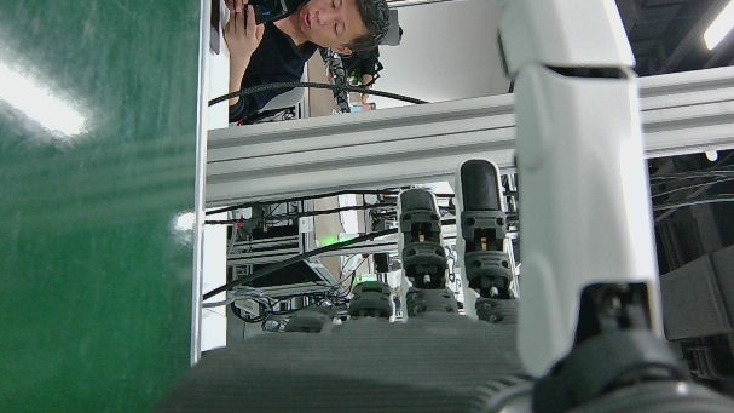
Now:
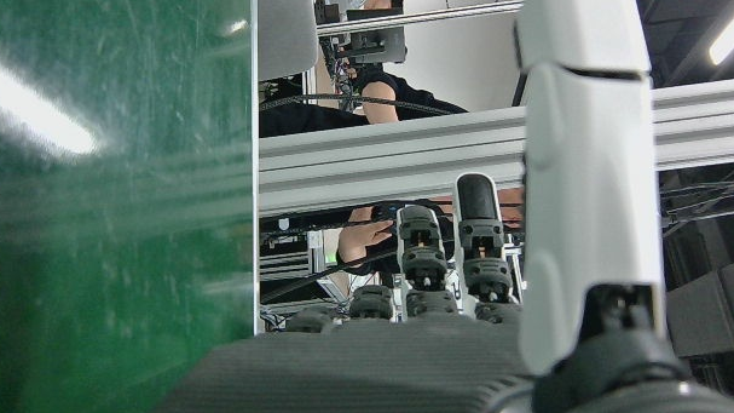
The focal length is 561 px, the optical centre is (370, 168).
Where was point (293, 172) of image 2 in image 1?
[259, 161]
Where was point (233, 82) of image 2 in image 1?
[181, 74]
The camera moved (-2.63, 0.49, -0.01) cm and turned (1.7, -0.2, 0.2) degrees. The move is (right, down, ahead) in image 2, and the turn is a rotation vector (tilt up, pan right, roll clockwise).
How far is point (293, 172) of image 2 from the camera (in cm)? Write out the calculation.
In image 1: (259, 161)
Lens distortion: small
With the camera's turn undone = (259, 161) rotated by (-1.7, 0.2, -0.2) degrees = (261, 178)
Parallax in x = 261 − 293 = -32 px
Pixels from centre = 261 − 370 = -109 px
Depth = (focal length × move right − pixels from centre × move ahead) / parallax = (561 × (-2.63) − (-109) × (-0.01)) / (-32) = (-1475.43 − 1.09) / (-32) = -1476.52 / (-32) = 46.1 cm
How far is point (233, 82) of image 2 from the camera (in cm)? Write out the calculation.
In image 1: (181, 74)
Lens distortion: small
With the camera's turn undone = (181, 74) rotated by (-1.7, 0.2, -0.2) degrees = (184, 92)
Parallax in x = 184 − 233 = -49 px
Pixels from centre = 184 − 370 = -186 px
Depth = (focal length × move right − pixels from centre × move ahead) / parallax = (561 × (-2.63) − (-186) × (-0.01)) / (-49) = (-1475.43 − 1.86) / (-49) = -1477.29 / (-49) = 30.1 cm
